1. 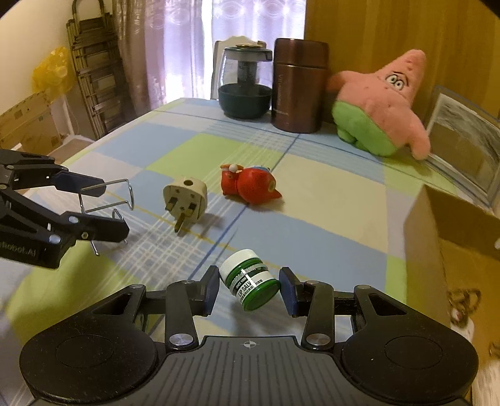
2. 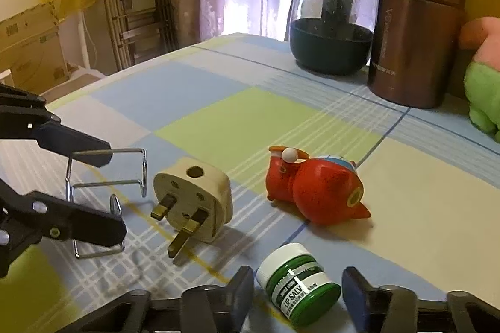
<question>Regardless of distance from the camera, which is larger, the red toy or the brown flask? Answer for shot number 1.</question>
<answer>The brown flask.</answer>
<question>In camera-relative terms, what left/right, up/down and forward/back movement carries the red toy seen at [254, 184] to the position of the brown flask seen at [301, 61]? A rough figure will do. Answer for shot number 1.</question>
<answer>90 mm to the right, 248 mm up, 103 mm forward.</answer>
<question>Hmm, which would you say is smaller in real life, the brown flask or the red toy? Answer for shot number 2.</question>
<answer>The red toy.</answer>
